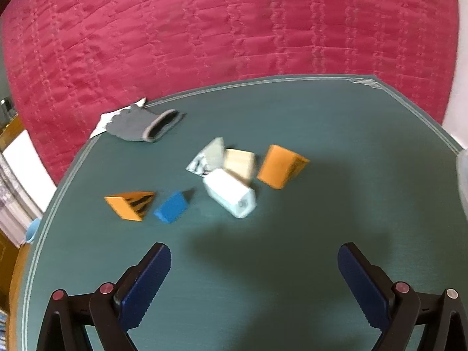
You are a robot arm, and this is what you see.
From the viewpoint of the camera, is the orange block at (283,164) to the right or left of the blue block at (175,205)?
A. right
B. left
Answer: A
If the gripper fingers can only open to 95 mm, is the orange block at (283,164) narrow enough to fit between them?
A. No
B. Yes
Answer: B
